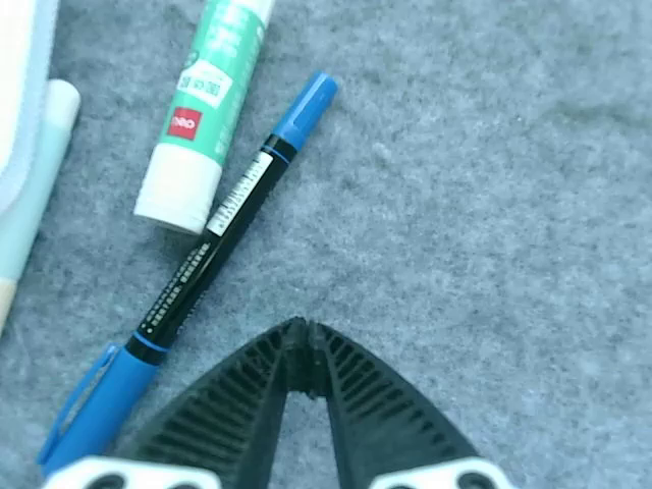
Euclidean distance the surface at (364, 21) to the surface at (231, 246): 3 inches
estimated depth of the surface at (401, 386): 4 inches
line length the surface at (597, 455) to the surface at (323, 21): 6 inches
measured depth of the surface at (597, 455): 5 inches
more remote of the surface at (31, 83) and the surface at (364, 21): The surface at (364, 21)
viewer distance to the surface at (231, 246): 5 inches
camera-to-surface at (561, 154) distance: 6 inches
